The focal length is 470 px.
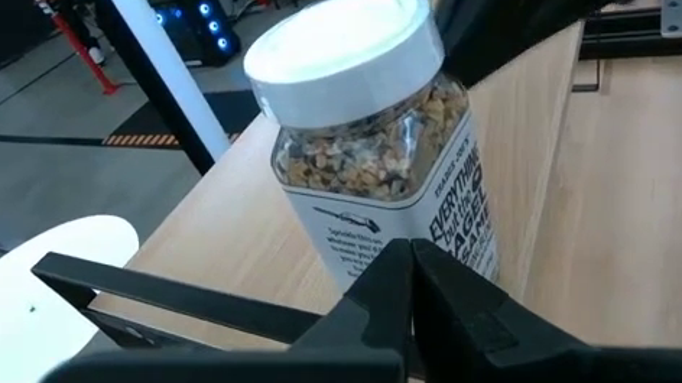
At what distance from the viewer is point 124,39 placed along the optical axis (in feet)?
4.95

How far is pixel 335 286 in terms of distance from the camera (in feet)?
0.63

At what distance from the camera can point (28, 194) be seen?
281.7 centimetres

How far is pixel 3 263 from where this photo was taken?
899 millimetres

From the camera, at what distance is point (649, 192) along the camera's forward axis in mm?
346

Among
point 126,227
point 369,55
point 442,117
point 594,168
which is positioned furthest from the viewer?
point 126,227

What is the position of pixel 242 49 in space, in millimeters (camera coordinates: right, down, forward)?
(-723, -1044, 3481)

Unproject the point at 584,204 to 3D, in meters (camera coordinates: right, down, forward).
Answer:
(0.194, 0.010, 0.360)

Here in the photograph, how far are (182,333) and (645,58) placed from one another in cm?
51.1

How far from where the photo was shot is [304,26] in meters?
0.11

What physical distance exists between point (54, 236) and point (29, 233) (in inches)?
72.96

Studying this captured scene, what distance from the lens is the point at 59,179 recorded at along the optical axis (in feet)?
9.27

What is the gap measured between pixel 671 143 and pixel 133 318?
0.41 m

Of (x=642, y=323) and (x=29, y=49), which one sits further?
(x=29, y=49)

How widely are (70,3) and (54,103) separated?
2.881ft

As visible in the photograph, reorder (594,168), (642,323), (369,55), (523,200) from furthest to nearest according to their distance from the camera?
1. (594,168)
2. (642,323)
3. (523,200)
4. (369,55)

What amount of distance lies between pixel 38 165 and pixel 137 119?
26.65 inches

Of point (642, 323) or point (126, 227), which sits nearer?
point (642, 323)

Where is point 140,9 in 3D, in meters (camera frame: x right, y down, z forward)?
(-0.631, -0.578, 1.509)

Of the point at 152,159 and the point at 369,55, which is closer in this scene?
the point at 369,55

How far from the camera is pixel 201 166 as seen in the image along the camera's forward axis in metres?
1.84

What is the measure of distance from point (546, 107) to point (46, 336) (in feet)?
2.51

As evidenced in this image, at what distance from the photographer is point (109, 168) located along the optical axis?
8.959ft
